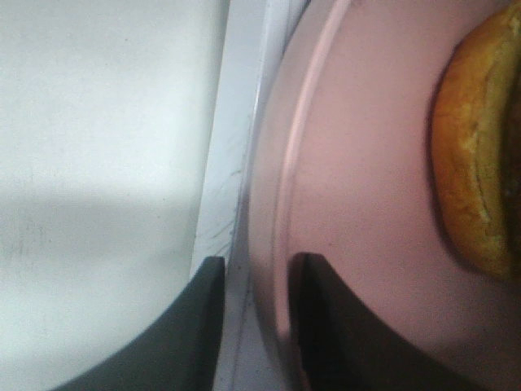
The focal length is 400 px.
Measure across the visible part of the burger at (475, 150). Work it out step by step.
Real size ≈ 8.5 cm
Edge pixels: (475, 29), (475, 267)
Apparent size = 267 - 29 = 238 px
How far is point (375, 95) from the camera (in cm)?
13.1
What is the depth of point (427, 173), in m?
0.150
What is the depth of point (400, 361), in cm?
6.8
